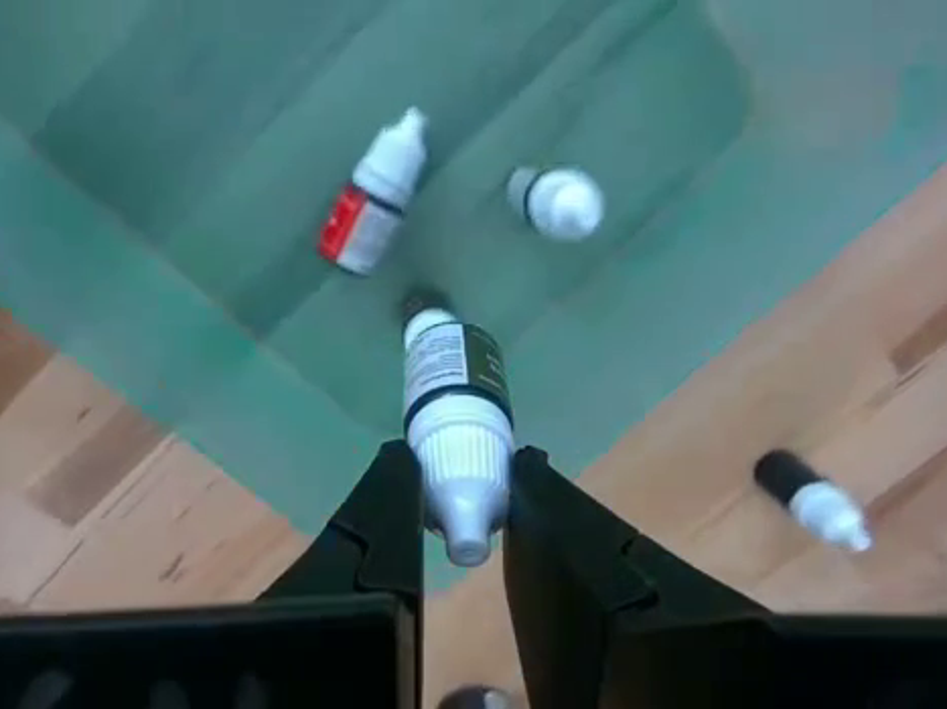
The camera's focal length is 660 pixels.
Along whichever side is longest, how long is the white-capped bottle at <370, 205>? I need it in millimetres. 48 mm end to end.
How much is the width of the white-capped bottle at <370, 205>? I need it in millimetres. Just about 16 mm.
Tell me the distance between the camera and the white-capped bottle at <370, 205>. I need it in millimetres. 182 mm from the camera.
